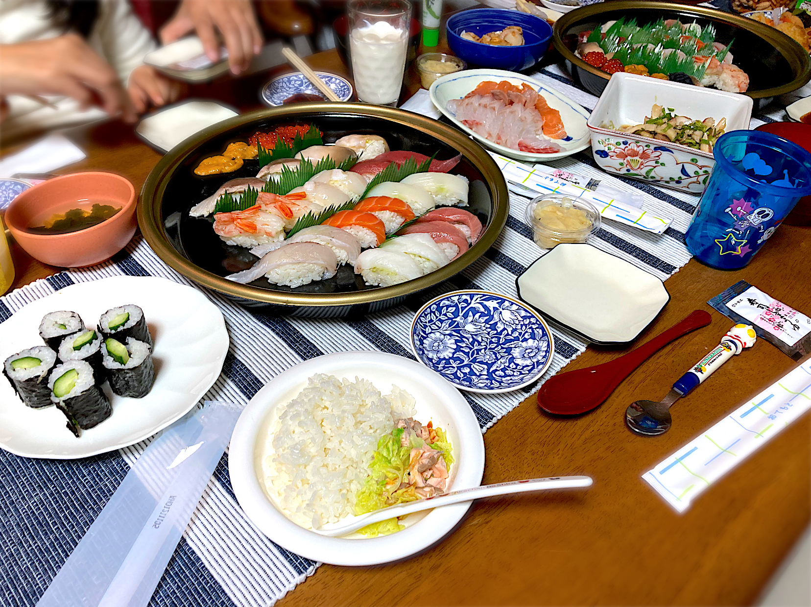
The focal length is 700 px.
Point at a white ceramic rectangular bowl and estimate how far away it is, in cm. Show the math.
Position in the image: (650, 150)
Opposite edges: (592, 134), (748, 124)
Size in the image = √((748 - 592)² + (134 - 124)²) = 156 px
Real size ≈ 17.5 cm
Depth = focal length × real size / size in the image = 700 × 17.5 / 156 = 78.5 cm
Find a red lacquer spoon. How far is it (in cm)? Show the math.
Position in the image: (608, 373)
Opposite edges: (541, 407), (711, 316)
Size in the image = √((711 - 541)² + (407 - 316)²) = 193 px
Real size ≈ 15.3 cm
Depth = focal length × real size / size in the image = 700 × 15.3 / 193 = 55.5 cm
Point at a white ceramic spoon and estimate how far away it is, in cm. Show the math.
Position in the image: (452, 498)
Opposite edges: (313, 530), (588, 476)
Size in the image = √((588 - 313)² + (530 - 476)²) = 280 px
Real size ≈ 18.3 cm
Depth = focal length × real size / size in the image = 700 × 18.3 / 280 = 45.8 cm
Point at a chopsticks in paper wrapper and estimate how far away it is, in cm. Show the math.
Position in the image: (572, 189)
Opposite edges: (490, 153), (667, 228)
Size in the image = √((667 - 490)² + (228 - 153)²) = 192 px
Real size ≈ 20.4 cm
Depth = focal length × real size / size in the image = 700 × 20.4 / 192 = 74.4 cm
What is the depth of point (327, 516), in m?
0.464
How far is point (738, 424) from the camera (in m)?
0.532
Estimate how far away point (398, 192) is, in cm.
69.8
